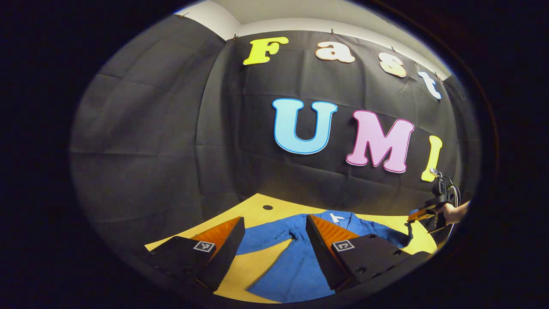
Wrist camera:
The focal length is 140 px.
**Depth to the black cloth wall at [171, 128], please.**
approximately 53.4 centimetres

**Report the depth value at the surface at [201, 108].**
approximately 66.2 centimetres

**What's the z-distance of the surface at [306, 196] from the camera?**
approximately 68.3 centimetres

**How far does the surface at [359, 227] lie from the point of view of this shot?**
approximately 43.1 centimetres

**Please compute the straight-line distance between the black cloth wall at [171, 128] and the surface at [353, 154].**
approximately 88.3 centimetres

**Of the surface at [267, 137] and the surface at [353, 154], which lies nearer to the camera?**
the surface at [353, 154]

